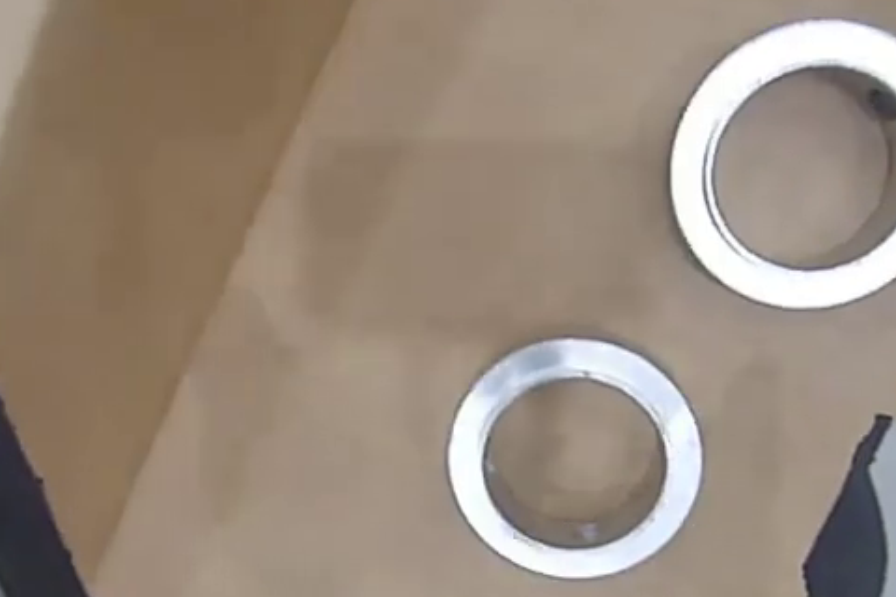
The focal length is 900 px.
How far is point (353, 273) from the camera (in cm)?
18.7
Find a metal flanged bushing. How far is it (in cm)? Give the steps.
Location: (889, 69)
Opposite edges: (814, 21), (814, 308)
Size in pixels = 308 − 21 = 287 px
Real size ≈ 4.9 cm
Distance = focal length × real size / size in pixels = 900 × 4.9 / 287 = 15.4 cm
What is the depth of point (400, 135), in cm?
17.9
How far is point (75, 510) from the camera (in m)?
0.194
